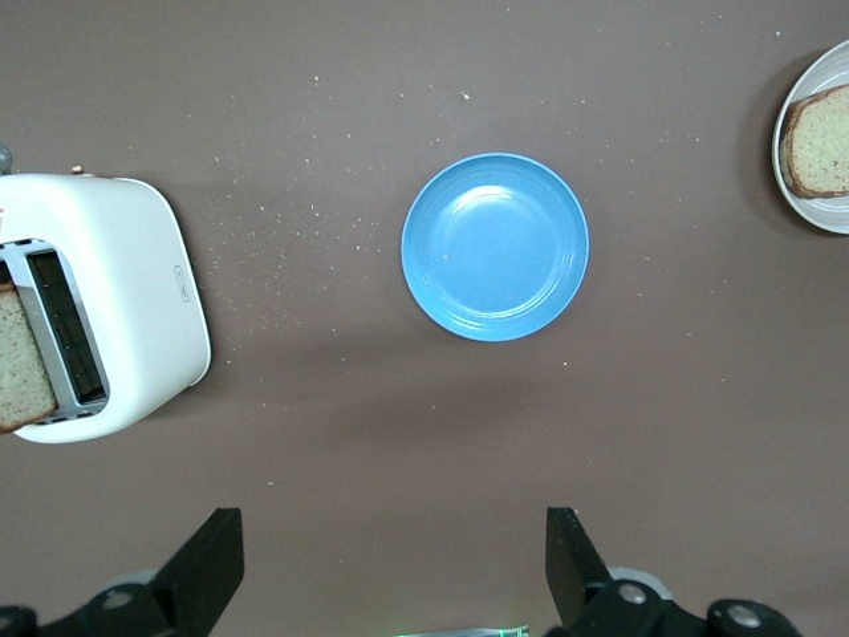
(1) how much do we shift the wrist sideways to center the fingers on the blue plate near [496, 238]
Solution: Right: 0.08 meters.
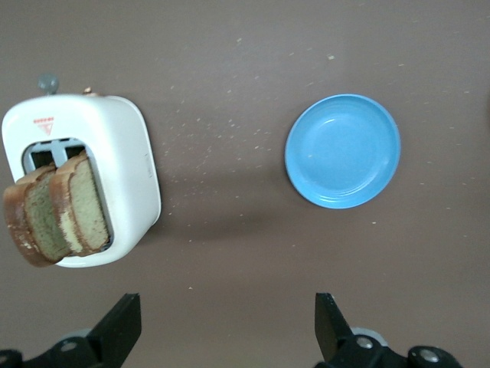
(2) how much do we shift the wrist sideways to center the fingers on the blue plate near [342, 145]
Solution: Right: 0.18 meters.
